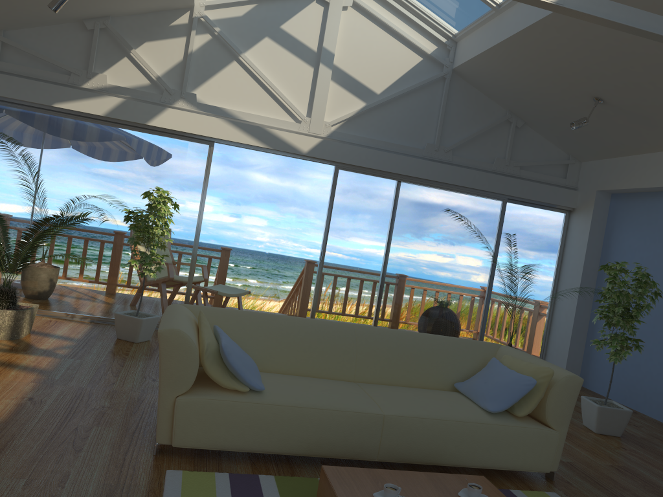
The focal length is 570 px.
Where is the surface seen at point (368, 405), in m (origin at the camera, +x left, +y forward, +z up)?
(-0.20, 3.12, -0.85)

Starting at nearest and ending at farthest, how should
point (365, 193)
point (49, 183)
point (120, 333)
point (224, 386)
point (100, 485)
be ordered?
point (100, 485)
point (224, 386)
point (120, 333)
point (49, 183)
point (365, 193)

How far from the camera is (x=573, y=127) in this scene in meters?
5.39

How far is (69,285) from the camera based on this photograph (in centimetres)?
564

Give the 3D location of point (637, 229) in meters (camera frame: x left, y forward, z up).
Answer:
(-3.21, 6.03, 0.20)

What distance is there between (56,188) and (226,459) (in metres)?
3.75

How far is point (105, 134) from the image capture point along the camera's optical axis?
563cm

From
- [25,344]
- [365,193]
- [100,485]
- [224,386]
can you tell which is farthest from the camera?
[365,193]

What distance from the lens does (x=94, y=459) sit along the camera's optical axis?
107 inches

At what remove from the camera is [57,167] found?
5.55 m

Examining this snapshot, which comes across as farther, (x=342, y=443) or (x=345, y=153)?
(x=345, y=153)

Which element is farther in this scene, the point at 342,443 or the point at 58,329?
the point at 58,329

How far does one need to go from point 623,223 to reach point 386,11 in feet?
11.3

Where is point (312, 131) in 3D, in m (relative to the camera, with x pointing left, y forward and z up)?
(0.20, 6.01, 1.22)

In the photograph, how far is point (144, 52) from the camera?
18.5ft

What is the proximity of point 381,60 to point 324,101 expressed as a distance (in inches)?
31.6

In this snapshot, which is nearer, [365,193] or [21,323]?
[21,323]

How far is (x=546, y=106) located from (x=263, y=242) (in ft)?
25.3

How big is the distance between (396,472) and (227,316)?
4.88 ft

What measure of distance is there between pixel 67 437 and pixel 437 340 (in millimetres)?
2329

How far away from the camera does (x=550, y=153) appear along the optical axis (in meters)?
6.73

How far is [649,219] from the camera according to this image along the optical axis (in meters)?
5.89

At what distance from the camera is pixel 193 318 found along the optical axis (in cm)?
335
